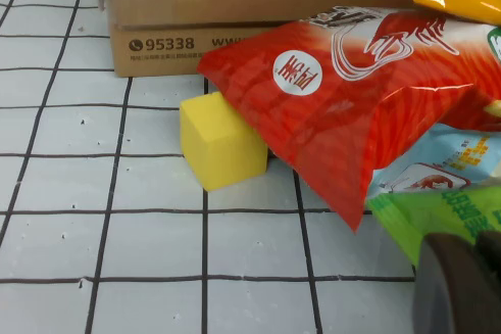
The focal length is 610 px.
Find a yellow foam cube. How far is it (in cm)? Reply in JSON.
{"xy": [220, 138], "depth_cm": 30.2}
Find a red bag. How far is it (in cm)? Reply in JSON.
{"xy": [361, 94], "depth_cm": 24.5}
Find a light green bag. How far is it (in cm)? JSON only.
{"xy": [473, 217], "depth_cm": 26.3}
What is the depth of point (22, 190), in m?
0.33
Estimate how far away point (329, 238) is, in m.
0.31
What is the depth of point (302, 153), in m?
0.26
